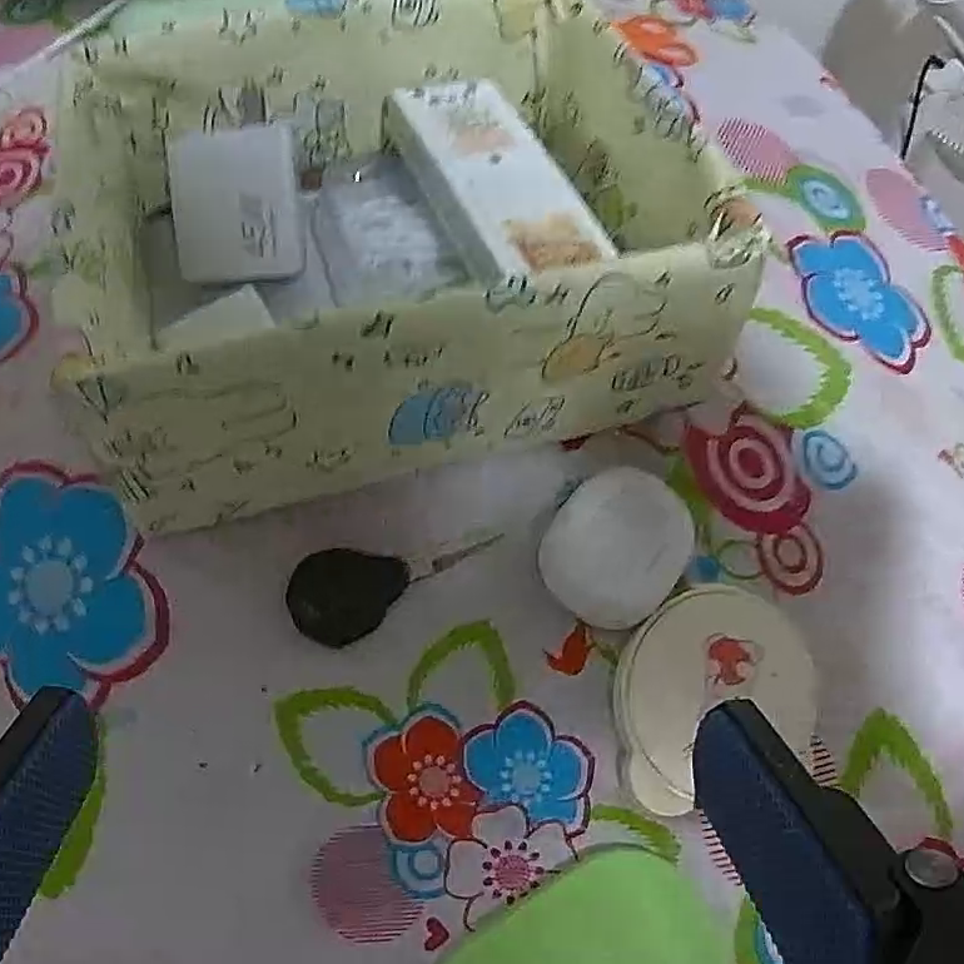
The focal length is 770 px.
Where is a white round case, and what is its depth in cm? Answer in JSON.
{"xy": [615, 547], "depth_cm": 24.1}
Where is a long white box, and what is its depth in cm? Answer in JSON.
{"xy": [496, 172], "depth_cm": 25.3}
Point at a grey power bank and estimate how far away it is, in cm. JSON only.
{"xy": [239, 209], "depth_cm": 26.0}
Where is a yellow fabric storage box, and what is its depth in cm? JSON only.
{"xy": [408, 384], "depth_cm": 20.1}
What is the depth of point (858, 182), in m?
0.357
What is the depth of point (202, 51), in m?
0.240
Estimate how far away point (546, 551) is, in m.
0.246
